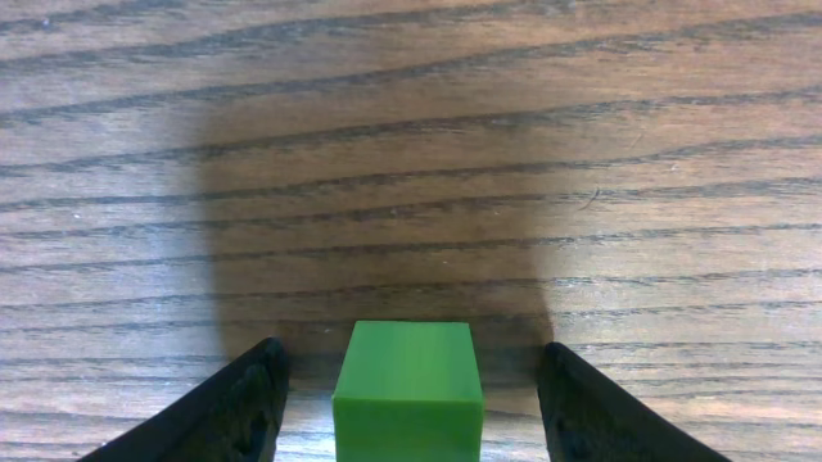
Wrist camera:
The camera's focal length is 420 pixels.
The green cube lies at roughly 7.0 centimetres from the camera.
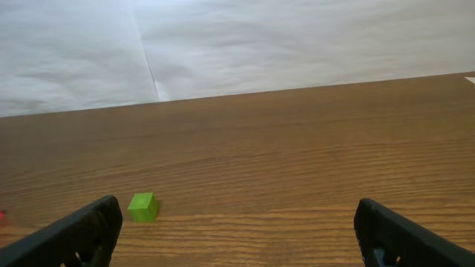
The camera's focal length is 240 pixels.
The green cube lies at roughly 31.5 centimetres from the camera.
